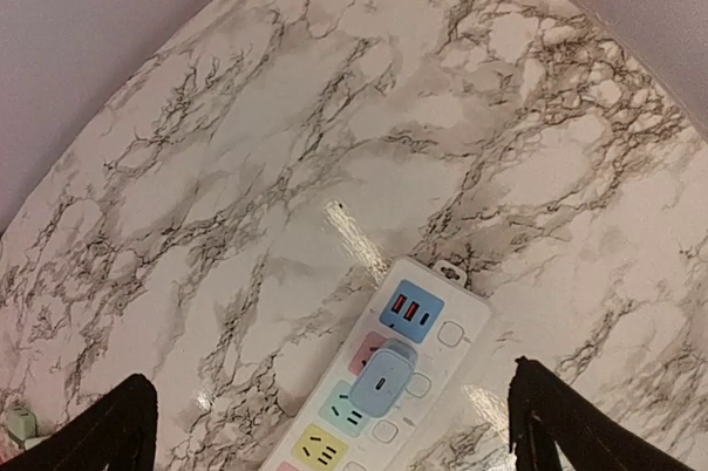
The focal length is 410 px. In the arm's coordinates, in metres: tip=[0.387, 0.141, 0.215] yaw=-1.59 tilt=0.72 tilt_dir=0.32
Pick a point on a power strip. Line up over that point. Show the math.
Power strip: pixel (435, 319)
Spot straight below the gripper: (398, 327)
Error right in the picture ≈ 0.025 m
Error up in the picture ≈ 0.005 m
Picture right, in the arm's axes = (cos(yaw), sin(yaw)) = (cos(-1.59), sin(-1.59)) = (-0.019, -1.000)
Picture up, in the arm's axes = (-sin(yaw), cos(yaw)) = (1.000, -0.019)
Move = error right × picture right + error up × picture up = 0.025 × (-0.019, -1.000) + 0.005 × (1.000, -0.019) = (0.005, -0.025) m
New position = tip + move = (0.387, 0.141) + (0.005, -0.025) = (0.392, 0.116) m
Length of the move = √(0.005² + (-0.025)²) = 0.025 m
Lined up before moving (within 0.02 m)? 0.025 ≥ 0.02, so no
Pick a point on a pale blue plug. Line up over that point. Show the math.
Pale blue plug: pixel (381, 383)
Spot straight below the gripper: (398, 327)
Error right in the picture ≈ -0.006 m
Error up in the picture ≈ -0.029 m
Picture right, in the arm's axes = (cos(yaw), sin(yaw)) = (cos(-1.59), sin(-1.59)) = (-0.019, -1.000)
Picture up, in the arm's axes = (-sin(yaw), cos(yaw)) = (1.000, -0.019)
Move = error right × picture right + error up × picture up = -0.006 × (-0.019, -1.000) + (-0.029) × (1.000, -0.019) = (-0.029, 0.007) m
New position = tip + move = (0.387, 0.141) + (-0.029, 0.007) = (0.358, 0.148) m
Length of the move = √((-0.029)² + 0.007²) = 0.030 m
Lined up before moving (within 0.02 m)? 0.030 ≥ 0.02, so no
